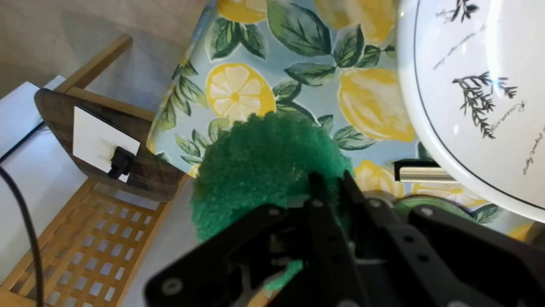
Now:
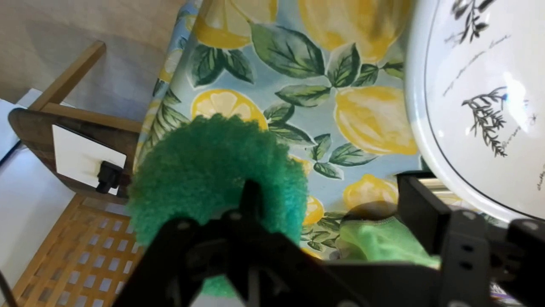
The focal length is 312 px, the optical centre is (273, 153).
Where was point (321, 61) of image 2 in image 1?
[328, 40]
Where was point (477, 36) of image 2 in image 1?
[468, 16]
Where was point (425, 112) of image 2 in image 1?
[414, 79]
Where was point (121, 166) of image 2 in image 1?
[134, 153]
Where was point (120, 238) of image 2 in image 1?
[125, 225]
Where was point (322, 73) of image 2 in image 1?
[328, 52]
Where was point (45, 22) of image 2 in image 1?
[78, 13]
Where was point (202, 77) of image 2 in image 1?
[219, 50]
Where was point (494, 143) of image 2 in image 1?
[483, 125]
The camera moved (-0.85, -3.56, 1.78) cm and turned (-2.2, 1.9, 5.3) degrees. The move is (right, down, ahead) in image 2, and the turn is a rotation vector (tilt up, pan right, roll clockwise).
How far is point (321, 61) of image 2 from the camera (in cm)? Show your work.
In image 1: (328, 40)
Lens distortion: small
Without the rotation = (328, 40) rotated by (2.2, -1.9, -5.3) degrees = (307, 23)
Disparity in y = 23 − 61 = -38 px
Pixels from centre = 23 − 153 = -130 px
Depth = (focal length × move down − pixels from centre × move ahead) ÷ disparity = (312 × (-3.56) − (-130) × 1.78) ÷ (-38) = (-1110.72 − (-231.4)) ÷ (-38) = -879.32 ÷ (-38) = 23.1 cm
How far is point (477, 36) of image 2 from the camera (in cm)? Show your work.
In image 1: (468, 16)
Lens distortion: small
Without the rotation = (468, 16) rotated by (2.2, -1.9, -5.3) degrees = (443, -13)
Disparity in y = -13 − 36 = -49 px
Pixels from centre = -13 − 153 = -166 px
Depth = (focal length × move down − pixels from centre × move ahead) ÷ disparity = (312 × (-3.56) − (-166) × 1.78) ÷ (-49) = (-1110.72 − (-295.48)) ÷ (-49) = -815.24 ÷ (-49) = 16.6 cm
